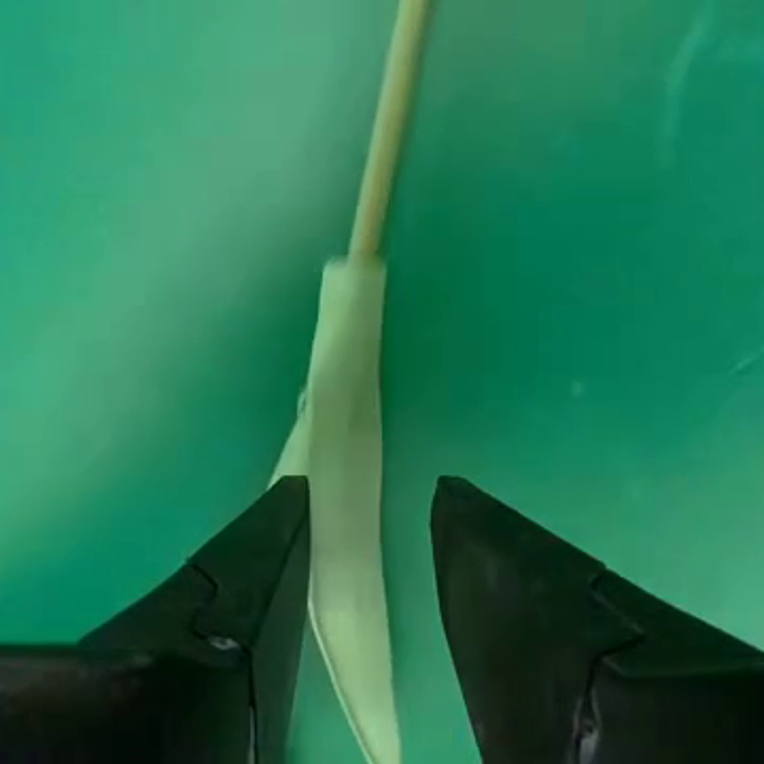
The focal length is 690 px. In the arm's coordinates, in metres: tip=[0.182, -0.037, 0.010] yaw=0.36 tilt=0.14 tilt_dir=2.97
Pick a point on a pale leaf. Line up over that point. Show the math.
Pale leaf: pixel (344, 489)
Going straight down, the gripper lands at: (354, 462)
Offset right in the image ≈ -0.002 m
Offset up in the image ≈ -0.006 m
Image right, in the arm's axes = (cos(yaw), sin(yaw)) = (cos(0.36), sin(0.36)) = (0.936, 0.352)
Image up, in the arm's axes = (-sin(yaw), cos(yaw)) = (-0.352, 0.936)
Move = offset right * image right + offset up * image up = -0.002 * (0.936, 0.352) + (-0.006) * (-0.352, 0.936) = (0.000, -0.006) m
Target = tip + move = (0.182, -0.037) + (0.000, -0.006) = (0.182, -0.043) m
Length of the move = sqrt(0.000^2 + (-0.006)^2) = 0.006 m
Lined up to begin with (within 0.02 m)? 0.006 < 0.02, so yes
